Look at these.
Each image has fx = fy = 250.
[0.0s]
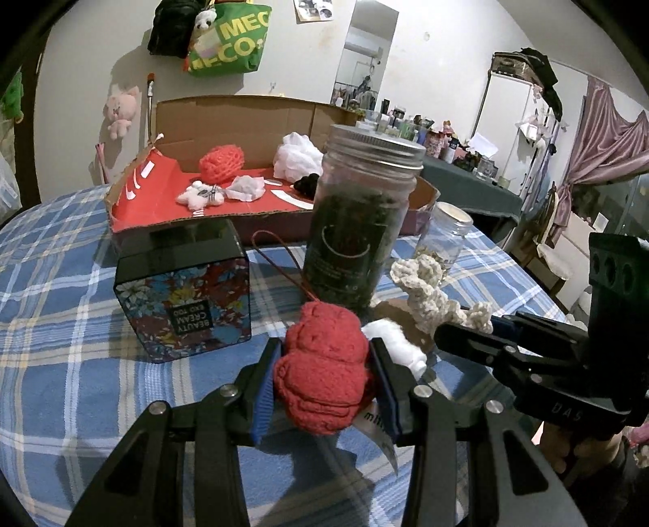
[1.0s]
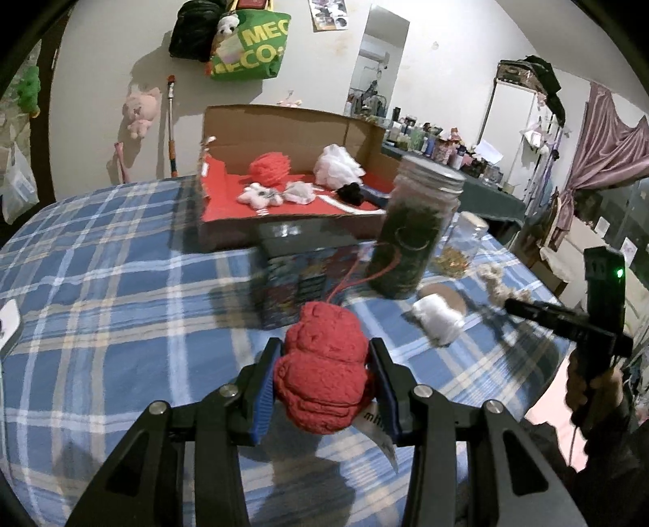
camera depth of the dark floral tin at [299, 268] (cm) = 15.6
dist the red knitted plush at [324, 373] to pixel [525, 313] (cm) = 22.9
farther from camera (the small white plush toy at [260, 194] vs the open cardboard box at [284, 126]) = open cardboard box
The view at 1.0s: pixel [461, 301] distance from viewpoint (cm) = 22.4
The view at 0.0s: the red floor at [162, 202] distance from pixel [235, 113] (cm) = 21.4
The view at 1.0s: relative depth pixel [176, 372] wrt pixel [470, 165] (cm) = -123.0
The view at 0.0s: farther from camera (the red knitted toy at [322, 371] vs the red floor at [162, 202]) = red floor
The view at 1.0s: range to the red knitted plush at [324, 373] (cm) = 9.1
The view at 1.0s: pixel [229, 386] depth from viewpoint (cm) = 7.9
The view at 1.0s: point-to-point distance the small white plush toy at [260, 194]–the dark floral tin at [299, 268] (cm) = 22.5
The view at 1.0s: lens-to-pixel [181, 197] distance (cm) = 31.7
